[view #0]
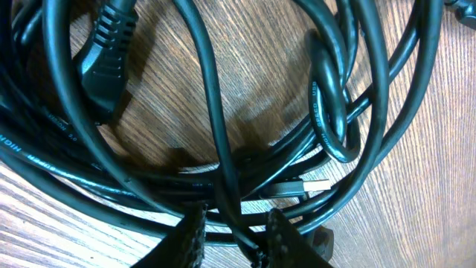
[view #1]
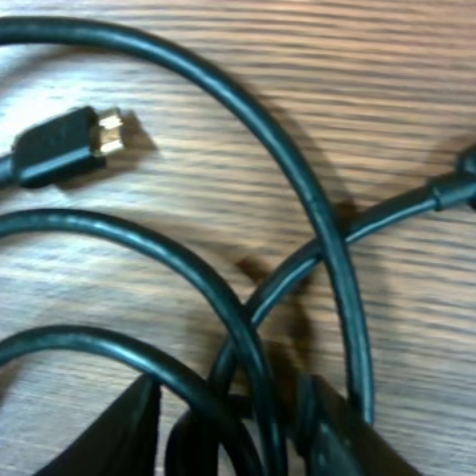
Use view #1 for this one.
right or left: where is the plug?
Left.
